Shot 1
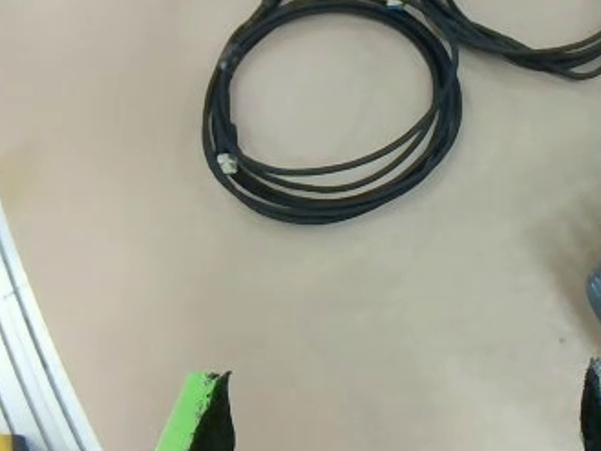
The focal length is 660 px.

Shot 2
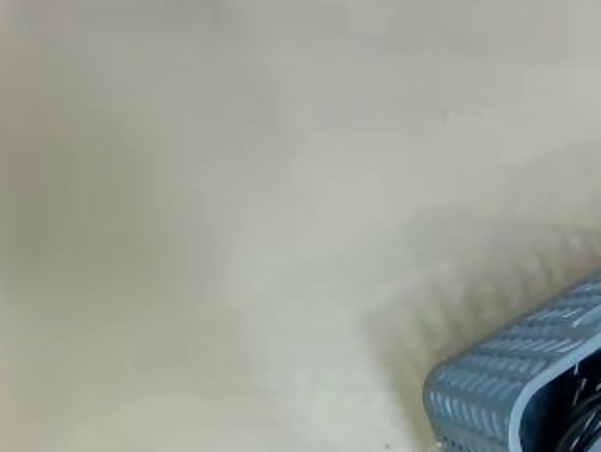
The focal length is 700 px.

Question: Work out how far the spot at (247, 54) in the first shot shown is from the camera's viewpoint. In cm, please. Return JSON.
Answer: {"estimate_cm": 44.8}

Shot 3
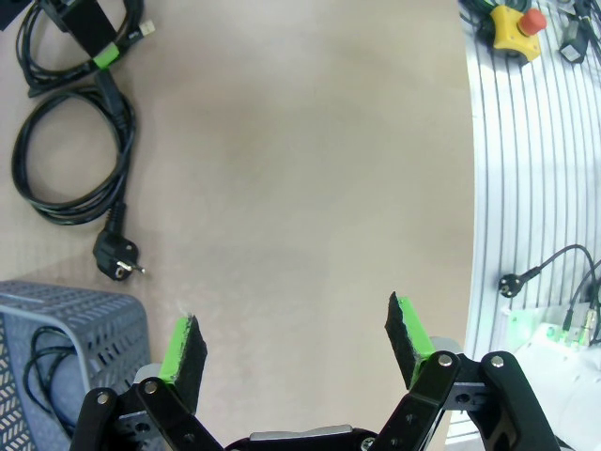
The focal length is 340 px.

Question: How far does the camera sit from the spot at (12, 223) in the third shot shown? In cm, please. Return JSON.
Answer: {"estimate_cm": 28.0}

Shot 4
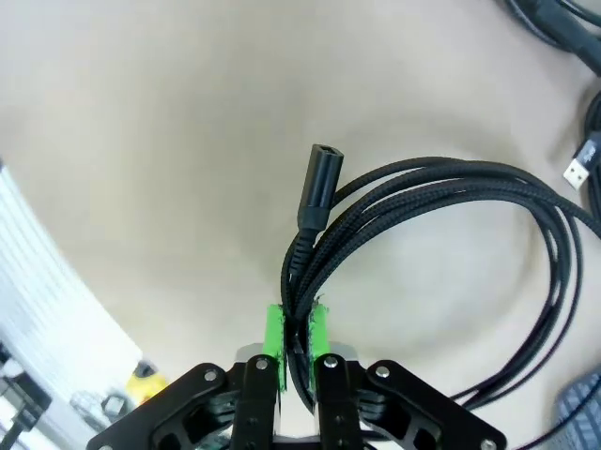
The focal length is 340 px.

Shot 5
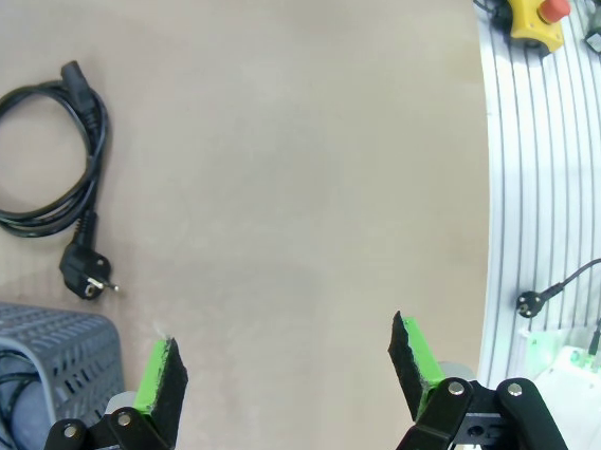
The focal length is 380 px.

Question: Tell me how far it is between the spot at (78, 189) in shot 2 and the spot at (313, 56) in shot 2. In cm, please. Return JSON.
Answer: {"estimate_cm": 14.6}

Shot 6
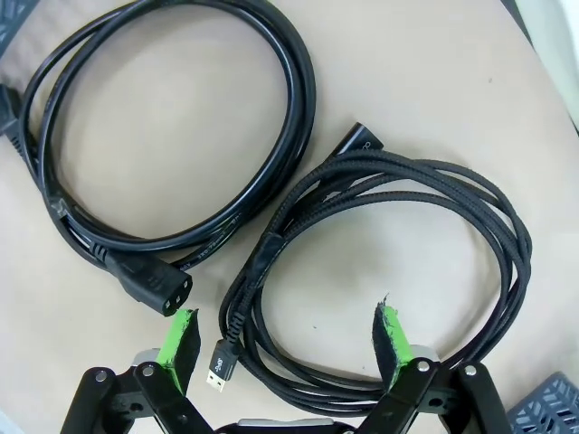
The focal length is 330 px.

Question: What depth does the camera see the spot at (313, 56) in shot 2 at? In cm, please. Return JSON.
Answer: {"estimate_cm": 37.5}

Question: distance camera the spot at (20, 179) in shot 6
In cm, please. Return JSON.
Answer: {"estimate_cm": 15.8}

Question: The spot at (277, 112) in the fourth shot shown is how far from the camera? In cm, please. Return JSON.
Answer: {"estimate_cm": 15.8}

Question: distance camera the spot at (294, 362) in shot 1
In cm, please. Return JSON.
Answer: {"estimate_cm": 38.7}

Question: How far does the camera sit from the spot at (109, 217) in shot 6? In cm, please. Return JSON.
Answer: {"estimate_cm": 16.5}

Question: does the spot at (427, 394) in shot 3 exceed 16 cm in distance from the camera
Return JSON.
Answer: {"estimate": false}

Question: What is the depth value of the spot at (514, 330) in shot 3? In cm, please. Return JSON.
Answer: {"estimate_cm": 44.4}

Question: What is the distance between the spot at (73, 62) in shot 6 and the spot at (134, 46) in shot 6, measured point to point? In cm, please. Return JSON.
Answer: {"estimate_cm": 3.4}

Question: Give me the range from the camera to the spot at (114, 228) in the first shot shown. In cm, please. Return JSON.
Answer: {"estimate_cm": 42.6}

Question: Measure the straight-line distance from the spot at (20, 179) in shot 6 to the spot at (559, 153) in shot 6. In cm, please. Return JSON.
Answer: {"estimate_cm": 34.6}

